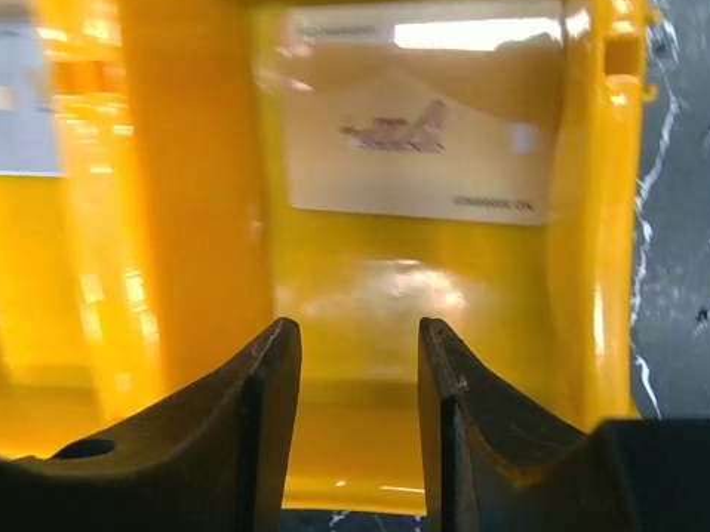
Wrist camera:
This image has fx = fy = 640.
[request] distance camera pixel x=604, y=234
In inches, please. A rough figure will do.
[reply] 5 in
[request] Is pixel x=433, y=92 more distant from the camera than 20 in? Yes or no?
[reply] No
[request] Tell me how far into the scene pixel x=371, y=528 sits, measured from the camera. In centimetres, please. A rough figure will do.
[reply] 26 cm
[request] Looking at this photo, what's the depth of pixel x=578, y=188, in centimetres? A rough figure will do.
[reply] 14 cm
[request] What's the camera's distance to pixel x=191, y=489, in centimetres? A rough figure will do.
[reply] 7 cm
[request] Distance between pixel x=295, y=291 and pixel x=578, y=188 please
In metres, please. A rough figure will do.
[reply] 0.12 m
